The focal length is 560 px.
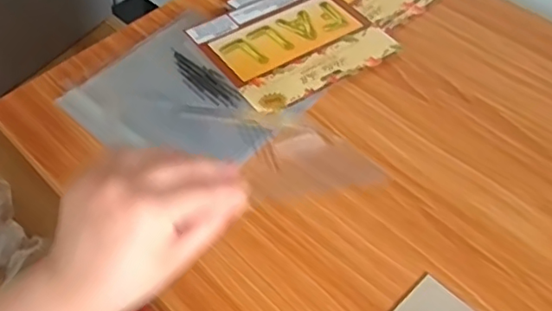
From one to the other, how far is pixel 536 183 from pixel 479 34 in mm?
222

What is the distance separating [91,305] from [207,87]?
1.084 feet

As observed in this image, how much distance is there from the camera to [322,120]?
23.27 inches

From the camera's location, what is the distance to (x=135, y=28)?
67.2 cm

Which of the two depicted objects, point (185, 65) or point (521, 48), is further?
point (521, 48)

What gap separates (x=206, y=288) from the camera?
467mm

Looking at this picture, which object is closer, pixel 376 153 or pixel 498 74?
pixel 376 153

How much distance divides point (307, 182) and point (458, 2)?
343 mm

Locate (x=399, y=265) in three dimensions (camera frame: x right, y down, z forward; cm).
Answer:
(10.5, 9.7, 50.3)

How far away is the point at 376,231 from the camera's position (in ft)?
1.714

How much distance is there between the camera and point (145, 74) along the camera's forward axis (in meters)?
0.619

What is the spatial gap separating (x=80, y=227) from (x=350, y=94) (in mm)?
368

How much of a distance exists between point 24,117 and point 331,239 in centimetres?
35.2

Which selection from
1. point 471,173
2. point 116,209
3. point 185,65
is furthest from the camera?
point 185,65

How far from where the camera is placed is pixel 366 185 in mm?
547

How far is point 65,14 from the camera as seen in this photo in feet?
5.684

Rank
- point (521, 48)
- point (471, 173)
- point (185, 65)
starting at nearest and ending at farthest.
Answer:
1. point (471, 173)
2. point (185, 65)
3. point (521, 48)

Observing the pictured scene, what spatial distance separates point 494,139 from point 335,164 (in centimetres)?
16.0

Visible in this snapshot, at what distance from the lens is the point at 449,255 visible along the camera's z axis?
0.509 m

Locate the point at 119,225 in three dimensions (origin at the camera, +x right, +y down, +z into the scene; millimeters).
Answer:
(-90, 40, 312)

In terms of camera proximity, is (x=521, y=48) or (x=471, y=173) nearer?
(x=471, y=173)

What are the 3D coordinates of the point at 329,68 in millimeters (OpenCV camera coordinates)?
(54, -92, 637)

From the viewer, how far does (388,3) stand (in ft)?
2.344
